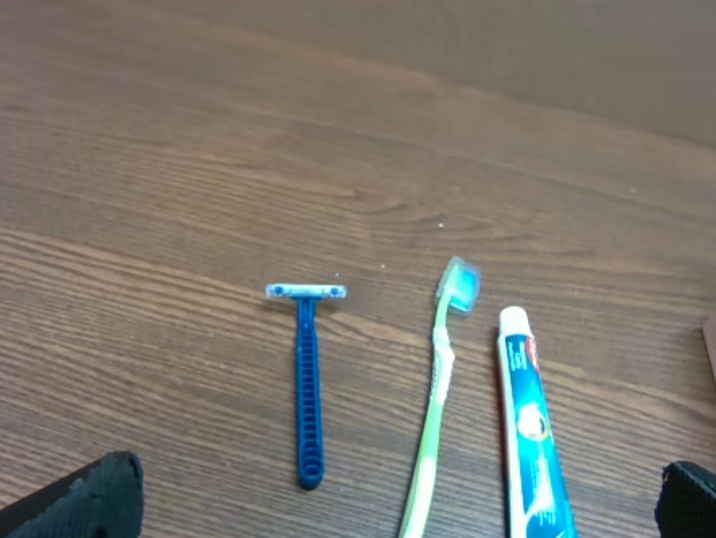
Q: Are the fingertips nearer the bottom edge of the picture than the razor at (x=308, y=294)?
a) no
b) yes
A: b
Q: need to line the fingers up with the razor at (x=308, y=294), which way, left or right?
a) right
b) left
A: b
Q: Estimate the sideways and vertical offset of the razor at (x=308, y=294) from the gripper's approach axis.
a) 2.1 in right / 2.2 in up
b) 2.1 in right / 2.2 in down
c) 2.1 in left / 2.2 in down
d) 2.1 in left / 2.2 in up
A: c
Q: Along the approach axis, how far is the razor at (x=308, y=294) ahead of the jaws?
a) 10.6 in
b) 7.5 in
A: b
